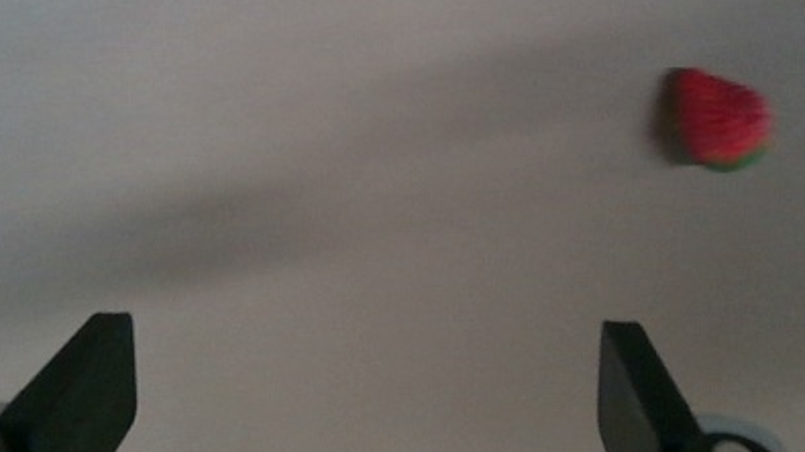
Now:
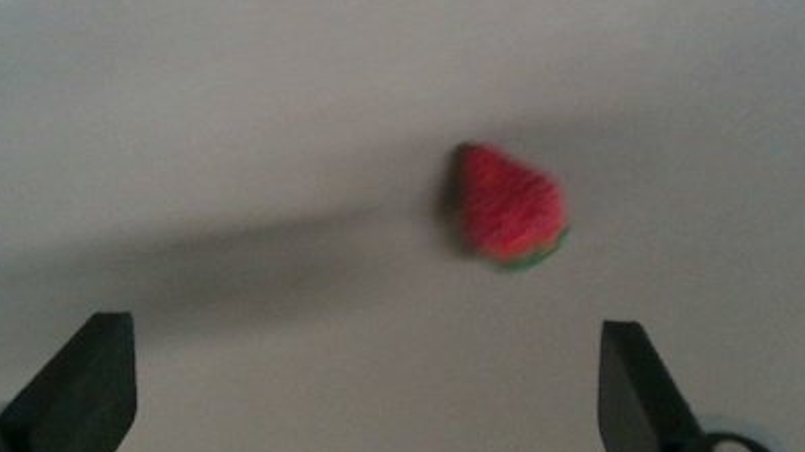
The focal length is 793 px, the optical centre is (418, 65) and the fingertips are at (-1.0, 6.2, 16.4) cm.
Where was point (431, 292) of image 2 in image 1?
[654, 193]
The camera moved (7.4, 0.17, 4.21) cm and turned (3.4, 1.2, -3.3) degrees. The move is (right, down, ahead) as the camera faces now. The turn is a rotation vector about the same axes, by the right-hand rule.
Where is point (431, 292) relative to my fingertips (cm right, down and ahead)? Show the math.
In image 1: (654, 193)
Lens distortion: small
Without the rotation = (654, 193) rotated by (-3.4, -1.2, 3.3) degrees = (630, 254)
Shift in x = 630 - 431 = 199 px
Pixels from centre = 630 - 418 = 212 px
Depth = (focal length * move right - pixels from centre * move ahead) / shift = (793 * 7.4 - 212 * 4.21) / 199 = (5868.2 - 892.52) / 199 = 4975.68 / 199 = 25.0 cm
Right of the camera = (x - centre x) * depth / focal length = (431 - 418) * 25.0 / 793 = 0.4 cm
Down from the camera = (y - centre y) * depth / focal length = (292 - 65) * 25.0 / 793 = 7.2 cm
From the fingertips = (right, down, depth) - fingertips = (0.4, 7.2, 25.0) - (-1.0, 6.2, 16.4) = (1.4, 1.0, 8.6) cm
Between the fingers? no
